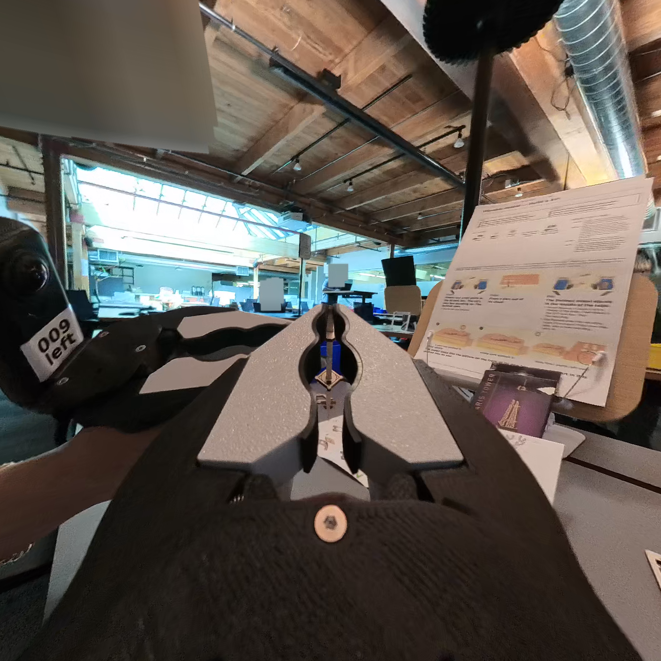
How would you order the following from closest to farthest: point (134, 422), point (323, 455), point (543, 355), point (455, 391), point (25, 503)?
point (455, 391)
point (134, 422)
point (25, 503)
point (323, 455)
point (543, 355)

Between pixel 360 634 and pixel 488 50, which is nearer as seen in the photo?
pixel 360 634

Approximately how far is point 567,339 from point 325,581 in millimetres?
524

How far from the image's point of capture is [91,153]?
396.0 centimetres

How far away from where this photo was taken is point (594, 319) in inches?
16.24

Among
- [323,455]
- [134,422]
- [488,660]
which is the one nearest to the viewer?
[488,660]

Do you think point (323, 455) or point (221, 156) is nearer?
point (323, 455)

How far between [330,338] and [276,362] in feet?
0.145

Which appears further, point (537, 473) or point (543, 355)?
point (543, 355)

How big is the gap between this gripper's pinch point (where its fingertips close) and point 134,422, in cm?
11.9

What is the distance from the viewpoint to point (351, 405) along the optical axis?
0.254 ft

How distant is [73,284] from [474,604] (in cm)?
627.8

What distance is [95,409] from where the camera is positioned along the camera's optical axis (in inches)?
5.91

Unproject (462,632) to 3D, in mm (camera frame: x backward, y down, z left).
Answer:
(-38, 42, -18)

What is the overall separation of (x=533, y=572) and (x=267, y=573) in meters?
0.042

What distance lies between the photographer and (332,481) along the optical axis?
344 mm

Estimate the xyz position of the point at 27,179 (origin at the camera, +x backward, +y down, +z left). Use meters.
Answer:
(-4.746, -2.578, 5.194)

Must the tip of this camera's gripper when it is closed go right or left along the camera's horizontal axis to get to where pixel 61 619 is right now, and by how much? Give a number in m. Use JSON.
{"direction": "left", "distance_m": 0.041}

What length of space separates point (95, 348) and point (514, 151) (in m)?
5.271

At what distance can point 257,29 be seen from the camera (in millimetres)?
2547

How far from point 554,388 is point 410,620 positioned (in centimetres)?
45.1

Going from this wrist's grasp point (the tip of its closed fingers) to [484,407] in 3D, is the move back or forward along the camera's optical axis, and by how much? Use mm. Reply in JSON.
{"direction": "forward", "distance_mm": 252}

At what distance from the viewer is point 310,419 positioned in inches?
2.89

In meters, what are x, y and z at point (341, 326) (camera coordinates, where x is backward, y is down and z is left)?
(-0.118, -0.002, -0.005)

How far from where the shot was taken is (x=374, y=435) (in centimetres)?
6.9

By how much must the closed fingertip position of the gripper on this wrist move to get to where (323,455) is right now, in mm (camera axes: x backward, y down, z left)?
(-246, 194, 11)

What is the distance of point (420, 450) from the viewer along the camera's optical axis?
66 mm
